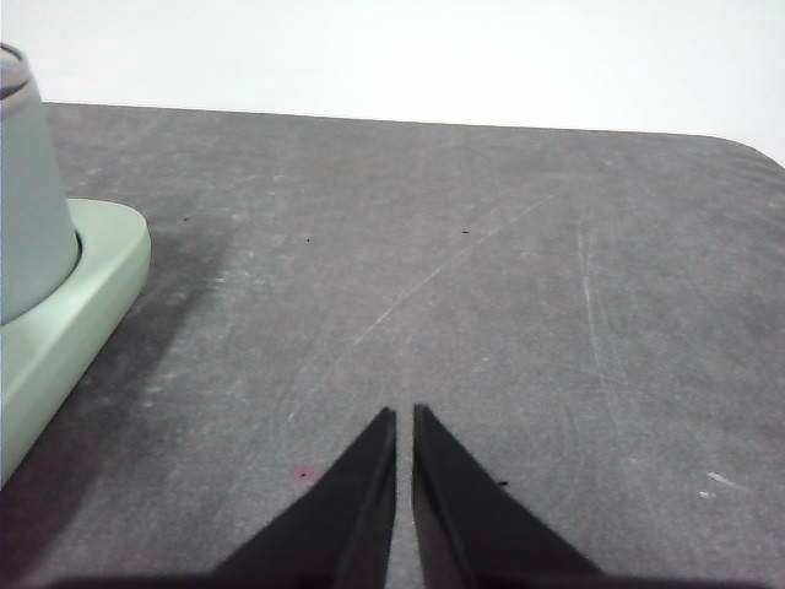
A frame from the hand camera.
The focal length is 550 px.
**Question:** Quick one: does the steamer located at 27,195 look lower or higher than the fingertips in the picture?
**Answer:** Higher

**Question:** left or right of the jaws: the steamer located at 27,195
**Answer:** Left

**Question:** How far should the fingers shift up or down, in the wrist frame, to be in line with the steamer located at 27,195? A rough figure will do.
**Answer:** Up: 25 millimetres

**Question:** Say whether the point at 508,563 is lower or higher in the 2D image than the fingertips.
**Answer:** Lower

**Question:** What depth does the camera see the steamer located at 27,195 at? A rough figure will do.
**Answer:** 235 millimetres

